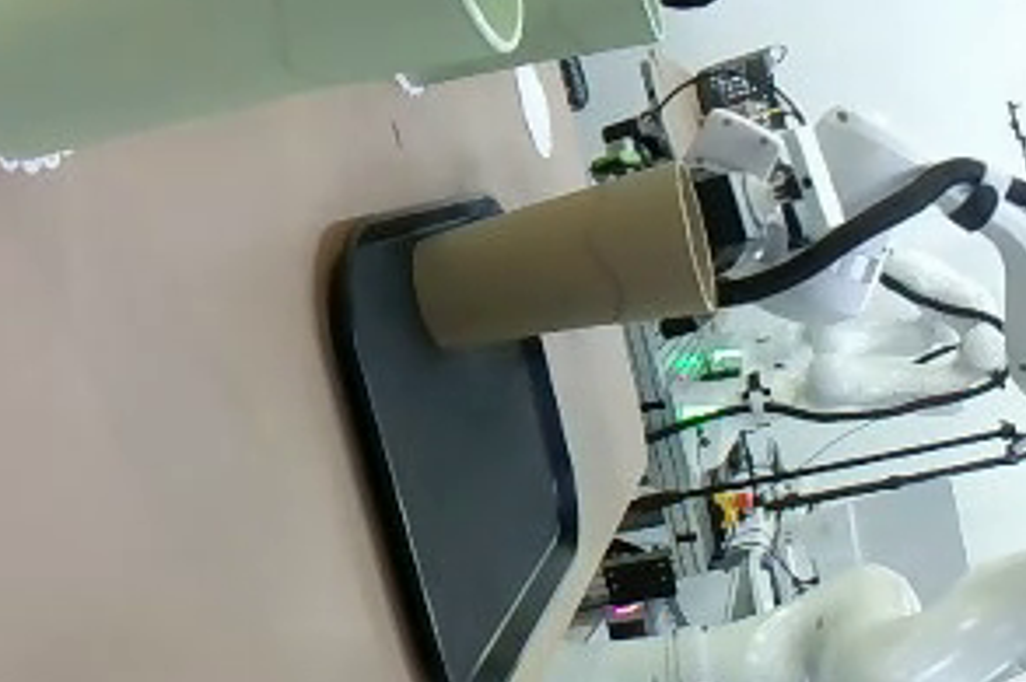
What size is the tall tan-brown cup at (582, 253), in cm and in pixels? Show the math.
Actual size ≈ 16.0 cm
Endpoints: (414, 278), (705, 236)
Size in pixels = √((705 - 414)² + (278 - 236)²) = 294 px
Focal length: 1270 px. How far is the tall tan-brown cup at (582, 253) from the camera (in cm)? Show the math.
Distance from the camera = focal length × actual size / size in pixels = 1270 × 16.0 / 294 = 69.1 cm
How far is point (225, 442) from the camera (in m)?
0.47
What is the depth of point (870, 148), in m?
0.89
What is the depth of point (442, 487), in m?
0.71
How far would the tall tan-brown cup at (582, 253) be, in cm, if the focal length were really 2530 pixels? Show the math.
Distance from the camera = focal length × actual size / size in pixels = 2530 × 16.0 / 294 = 137.7 cm
